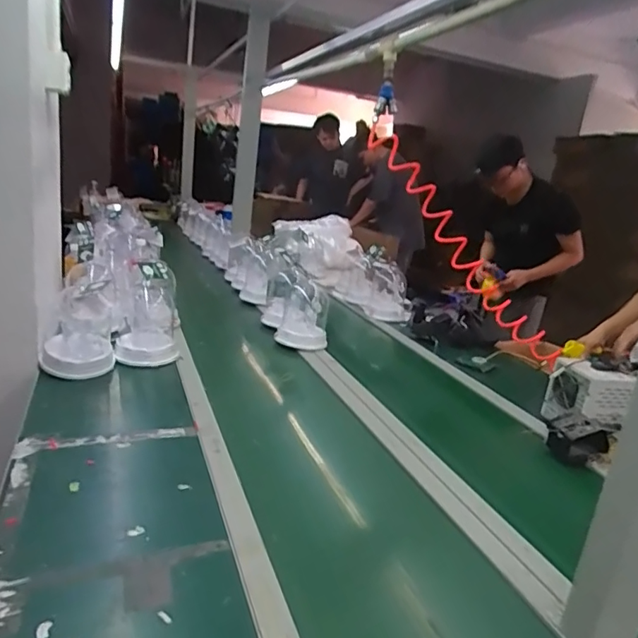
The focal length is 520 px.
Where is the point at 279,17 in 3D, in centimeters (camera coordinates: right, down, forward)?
(-14.7, -113.2, 194.4)

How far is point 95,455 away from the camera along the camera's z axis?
859 millimetres

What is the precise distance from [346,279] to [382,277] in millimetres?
424

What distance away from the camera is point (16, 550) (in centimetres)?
64.0

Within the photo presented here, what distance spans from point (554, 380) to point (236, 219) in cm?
179.7

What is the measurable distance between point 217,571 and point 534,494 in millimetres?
727

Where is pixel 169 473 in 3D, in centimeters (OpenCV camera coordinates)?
(-24.0, 24.7, 82.8)

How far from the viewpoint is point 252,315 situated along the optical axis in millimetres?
1895

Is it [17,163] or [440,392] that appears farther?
[440,392]

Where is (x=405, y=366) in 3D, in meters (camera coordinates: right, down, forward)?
(0.306, 0.169, 1.830)

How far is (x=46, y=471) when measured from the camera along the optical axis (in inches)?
31.56

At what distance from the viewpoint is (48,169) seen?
1.114m

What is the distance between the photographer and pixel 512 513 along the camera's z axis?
1115mm

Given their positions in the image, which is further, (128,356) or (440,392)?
(440,392)

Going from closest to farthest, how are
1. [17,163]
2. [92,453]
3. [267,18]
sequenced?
[92,453] → [17,163] → [267,18]

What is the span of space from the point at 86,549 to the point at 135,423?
0.493 m

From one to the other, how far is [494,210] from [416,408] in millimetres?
907

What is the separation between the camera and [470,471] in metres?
1.205

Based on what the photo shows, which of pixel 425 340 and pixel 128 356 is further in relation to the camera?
pixel 425 340

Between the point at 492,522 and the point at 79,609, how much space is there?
613 mm

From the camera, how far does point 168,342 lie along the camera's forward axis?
1286mm

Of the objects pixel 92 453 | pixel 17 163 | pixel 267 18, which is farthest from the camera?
pixel 267 18

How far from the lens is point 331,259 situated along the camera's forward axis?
2.546 meters
